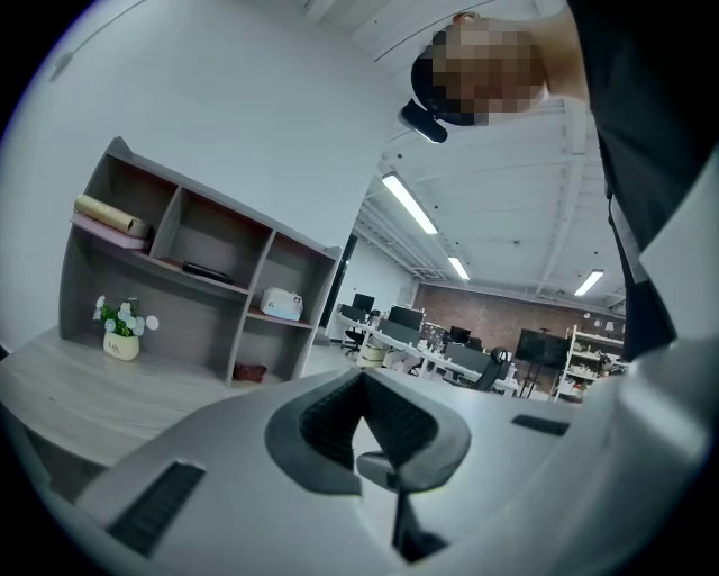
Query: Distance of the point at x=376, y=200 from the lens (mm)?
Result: 2757 mm
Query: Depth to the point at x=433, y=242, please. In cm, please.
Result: 348.7 cm
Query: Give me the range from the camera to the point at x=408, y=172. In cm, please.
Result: 192.4 cm
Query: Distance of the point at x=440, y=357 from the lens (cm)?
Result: 215.8 cm
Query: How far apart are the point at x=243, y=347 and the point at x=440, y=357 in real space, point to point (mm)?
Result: 2380 mm
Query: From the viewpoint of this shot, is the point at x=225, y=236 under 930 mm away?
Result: yes
